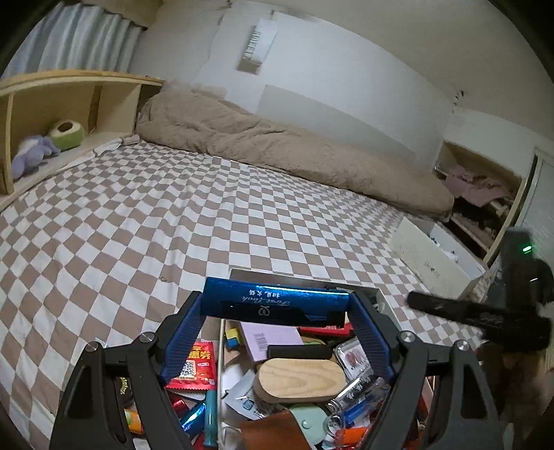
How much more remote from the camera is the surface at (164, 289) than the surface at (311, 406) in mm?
116

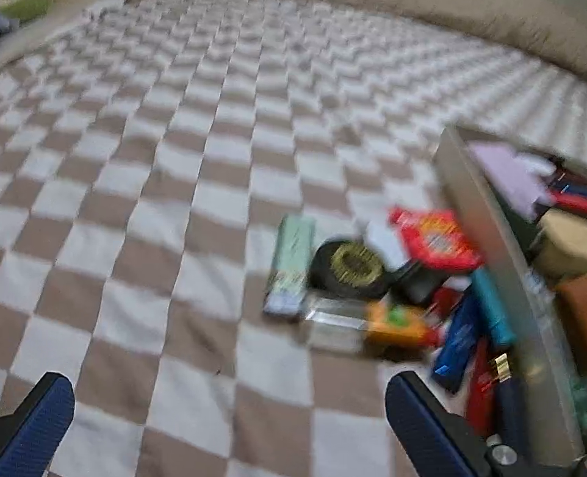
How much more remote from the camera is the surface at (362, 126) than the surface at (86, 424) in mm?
261

